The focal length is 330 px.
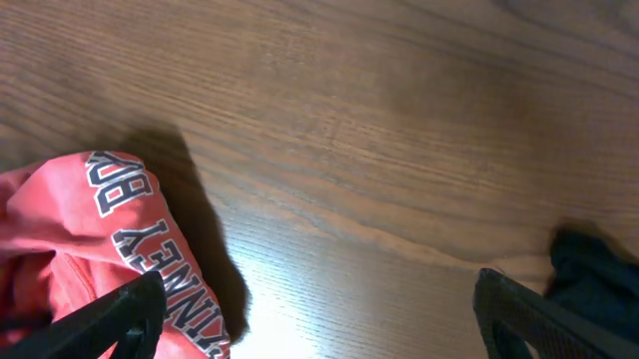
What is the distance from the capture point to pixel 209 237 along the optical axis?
31.4 cm

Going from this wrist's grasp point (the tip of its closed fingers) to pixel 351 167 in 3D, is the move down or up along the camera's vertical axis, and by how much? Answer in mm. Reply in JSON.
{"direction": "up", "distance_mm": 45}

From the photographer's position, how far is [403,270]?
30.0 centimetres

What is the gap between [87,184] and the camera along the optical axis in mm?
248

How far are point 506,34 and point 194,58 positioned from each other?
11.64 inches

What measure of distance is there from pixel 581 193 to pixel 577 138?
51 mm

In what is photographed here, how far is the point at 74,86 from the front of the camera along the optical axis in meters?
0.33

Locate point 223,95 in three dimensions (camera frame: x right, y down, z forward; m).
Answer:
(-0.091, -0.080, 0.314)

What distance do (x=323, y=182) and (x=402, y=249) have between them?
0.10m

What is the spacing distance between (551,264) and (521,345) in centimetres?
27.3

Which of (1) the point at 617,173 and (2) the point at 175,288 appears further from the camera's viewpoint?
(1) the point at 617,173

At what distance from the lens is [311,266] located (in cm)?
30.7

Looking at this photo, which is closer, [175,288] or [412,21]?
[175,288]

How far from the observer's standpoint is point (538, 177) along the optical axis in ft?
0.96

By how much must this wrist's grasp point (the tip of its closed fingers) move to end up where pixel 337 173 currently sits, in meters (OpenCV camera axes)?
(0.020, -0.040, 0.211)

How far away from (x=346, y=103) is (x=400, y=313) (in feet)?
0.67

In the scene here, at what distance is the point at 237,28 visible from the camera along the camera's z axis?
31.3 centimetres

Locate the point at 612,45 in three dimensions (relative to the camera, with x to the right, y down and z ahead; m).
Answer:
(0.265, -0.119, 0.288)

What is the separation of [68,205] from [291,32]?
0.24 m

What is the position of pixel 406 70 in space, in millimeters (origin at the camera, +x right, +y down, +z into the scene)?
(84, -100, 301)

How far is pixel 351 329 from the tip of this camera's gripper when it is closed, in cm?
23.7

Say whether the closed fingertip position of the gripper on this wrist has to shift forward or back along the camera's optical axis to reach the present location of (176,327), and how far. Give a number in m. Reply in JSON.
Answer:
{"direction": "forward", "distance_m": 0.154}

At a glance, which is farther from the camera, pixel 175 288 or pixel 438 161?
pixel 438 161

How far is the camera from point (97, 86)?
32.3 cm

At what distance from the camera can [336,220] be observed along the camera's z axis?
1.001 feet
